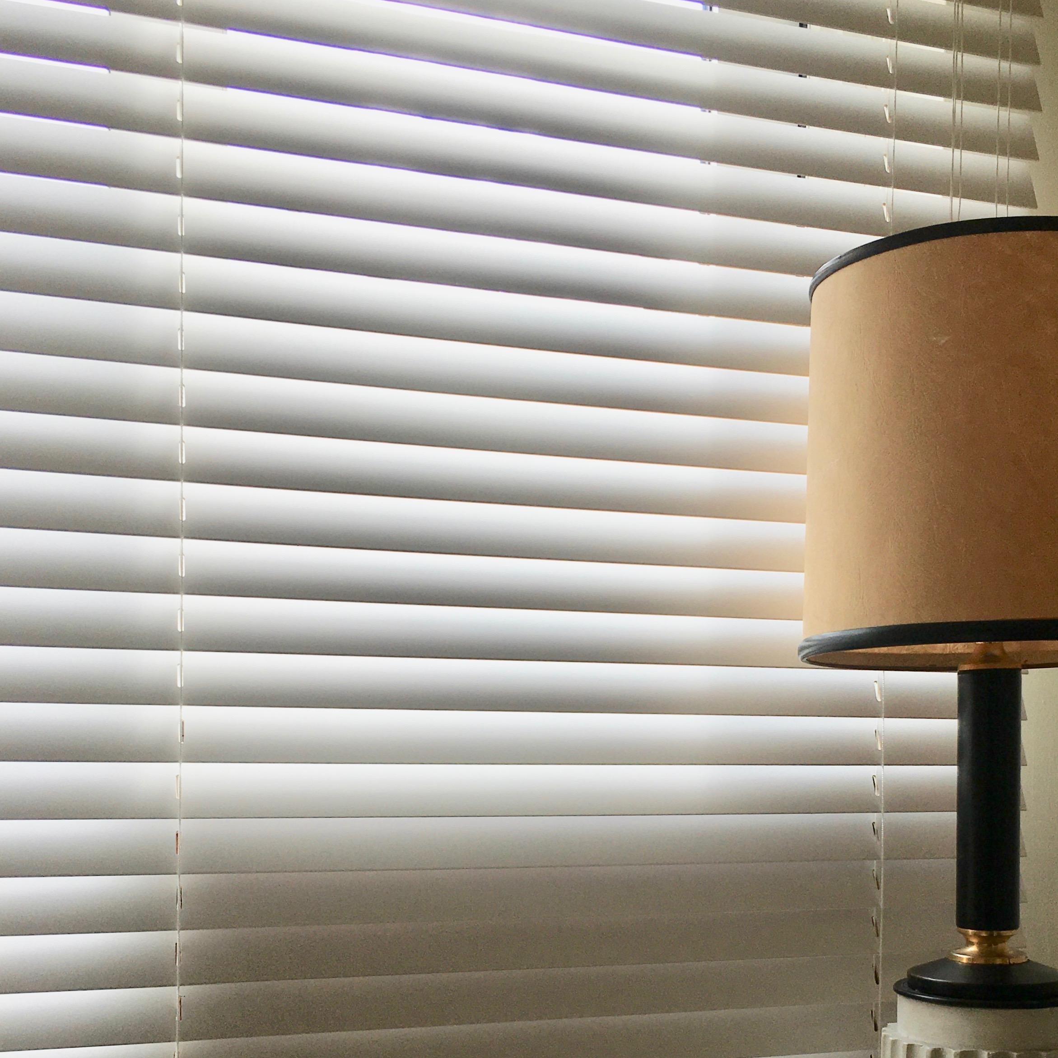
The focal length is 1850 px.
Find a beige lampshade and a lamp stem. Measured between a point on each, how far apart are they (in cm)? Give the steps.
Beige lampshade: at (995, 451), depth ~ 159.3 cm
Lamp stem: at (989, 812), depth ~ 172.6 cm
Offset across the image ~ 33.6 cm
Depth offset = 172.6 - 159.3 = 13.3 cm
Straight-line distance = sqrt(offset across the image**2 + depth offset**2) = sqrt(33.6**2 + 13.3**2) = 36.1 cm
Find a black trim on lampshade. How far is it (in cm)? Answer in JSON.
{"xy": [1001, 632], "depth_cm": 155.7}
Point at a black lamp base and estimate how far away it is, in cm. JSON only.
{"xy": [990, 985], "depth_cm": 166.5}
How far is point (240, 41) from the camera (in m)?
1.79
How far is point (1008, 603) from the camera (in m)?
1.56
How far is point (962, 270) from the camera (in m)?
1.62
